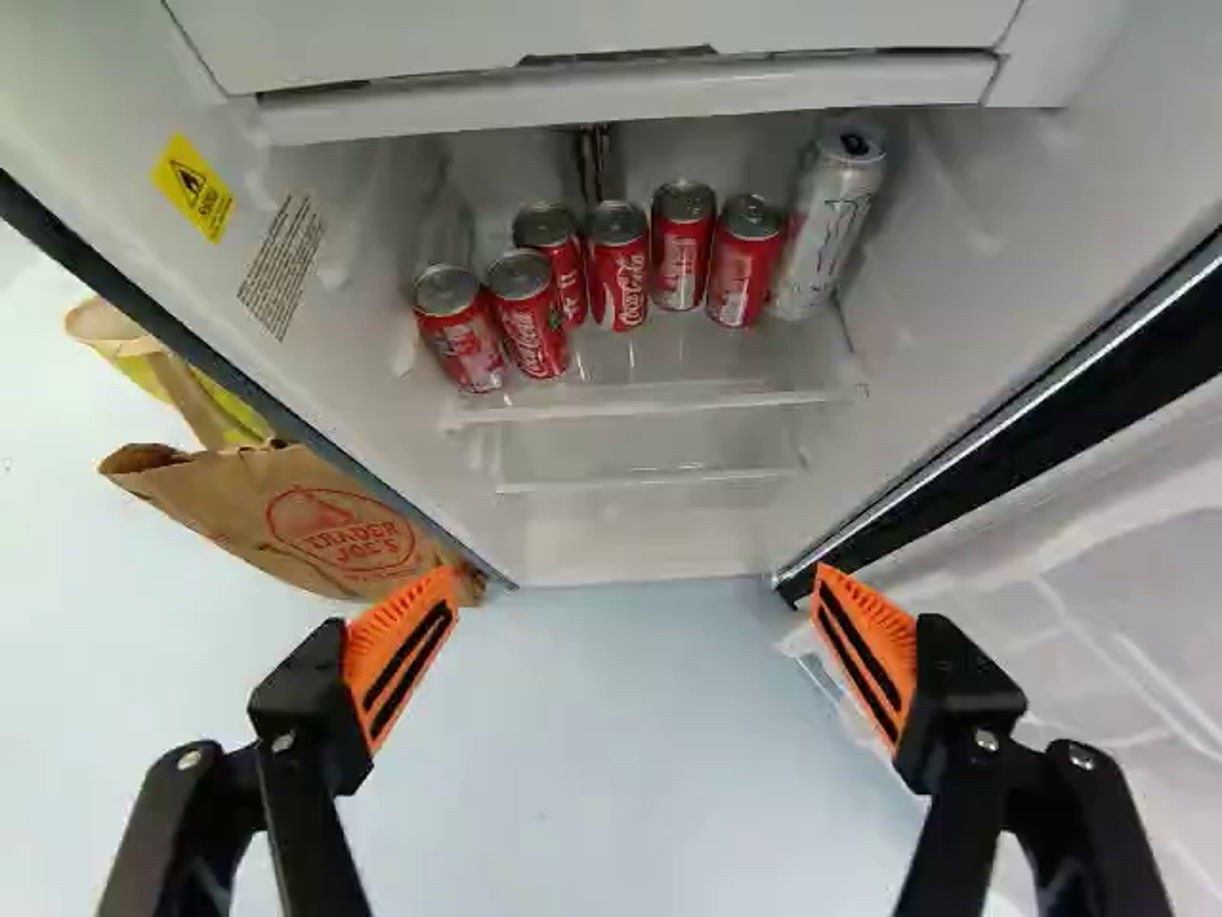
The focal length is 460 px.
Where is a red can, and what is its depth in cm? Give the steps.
Position in the image: (520, 277)
Opposite edges: (514, 250), (541, 377)
Apparent size = √((541 − 514)² + (377 − 250)²) = 130 px
Real size ≈ 10.4 cm
Distance from the camera = focal length × real size ÷ apparent size = 460 × 10.4 ÷ 130 = 36.8 cm
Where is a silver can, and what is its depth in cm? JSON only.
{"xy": [842, 163], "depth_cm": 32.2}
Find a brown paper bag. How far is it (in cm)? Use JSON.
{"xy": [273, 505], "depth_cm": 55.3}
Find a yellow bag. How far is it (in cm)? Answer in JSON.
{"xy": [218, 415], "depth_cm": 75.4}
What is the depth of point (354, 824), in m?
0.616
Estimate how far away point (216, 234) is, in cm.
19.1
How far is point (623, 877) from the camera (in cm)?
59.1
